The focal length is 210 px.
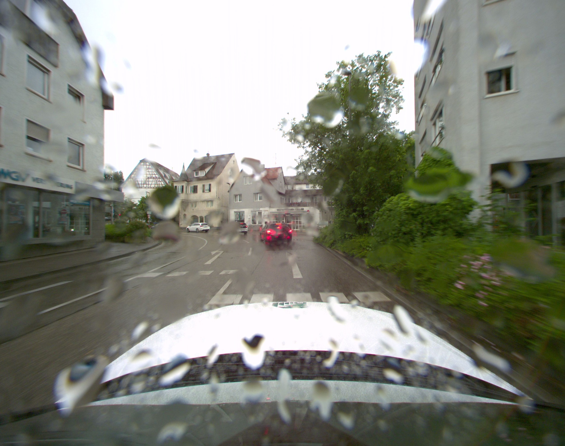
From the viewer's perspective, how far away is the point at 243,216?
36132mm

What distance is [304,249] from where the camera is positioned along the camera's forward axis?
37.5 feet

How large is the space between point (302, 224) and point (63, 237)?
25.3m

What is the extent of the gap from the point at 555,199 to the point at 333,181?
691cm

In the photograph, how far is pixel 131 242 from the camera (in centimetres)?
1612

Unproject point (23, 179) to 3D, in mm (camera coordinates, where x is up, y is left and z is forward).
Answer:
(1650, 10428, 8380)

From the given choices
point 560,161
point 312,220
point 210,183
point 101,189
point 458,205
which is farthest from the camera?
point 210,183

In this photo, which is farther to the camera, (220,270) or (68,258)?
(68,258)

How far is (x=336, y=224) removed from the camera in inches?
375

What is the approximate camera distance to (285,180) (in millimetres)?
45793

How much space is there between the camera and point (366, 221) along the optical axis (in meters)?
7.87

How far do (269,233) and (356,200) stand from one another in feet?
20.2

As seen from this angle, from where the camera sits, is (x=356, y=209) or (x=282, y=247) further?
(x=282, y=247)

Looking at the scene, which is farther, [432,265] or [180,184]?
[180,184]

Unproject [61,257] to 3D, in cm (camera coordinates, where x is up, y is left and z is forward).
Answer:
(-163, 1043, 980)

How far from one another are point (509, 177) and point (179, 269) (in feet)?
40.2

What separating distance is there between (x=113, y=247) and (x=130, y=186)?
59.2m

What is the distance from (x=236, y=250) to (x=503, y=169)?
12015 mm

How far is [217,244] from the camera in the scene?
49.8ft

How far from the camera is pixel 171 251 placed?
12.9m

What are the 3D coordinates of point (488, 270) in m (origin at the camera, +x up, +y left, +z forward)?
(-0.63, -2.66, 2.79)

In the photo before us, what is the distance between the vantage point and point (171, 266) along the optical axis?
7.94 metres

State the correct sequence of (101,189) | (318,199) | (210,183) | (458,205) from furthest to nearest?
(318,199) → (210,183) → (101,189) → (458,205)
